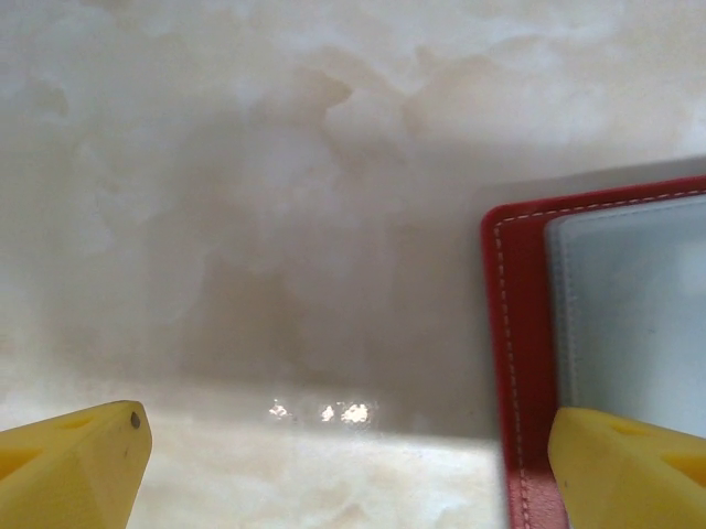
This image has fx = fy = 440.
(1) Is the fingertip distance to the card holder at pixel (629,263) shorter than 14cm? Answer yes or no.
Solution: yes
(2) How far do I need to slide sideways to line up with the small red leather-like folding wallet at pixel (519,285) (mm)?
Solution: 39mm right to line up with the small red leather-like folding wallet at pixel (519,285).
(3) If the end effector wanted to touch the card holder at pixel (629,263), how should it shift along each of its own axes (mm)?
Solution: In the end effector's own frame, reaching the card holder at pixel (629,263) takes a move of 59mm right, 33mm up and 13mm forward.
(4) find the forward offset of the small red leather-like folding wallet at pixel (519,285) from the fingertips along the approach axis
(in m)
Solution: The small red leather-like folding wallet at pixel (519,285): 0.019m.
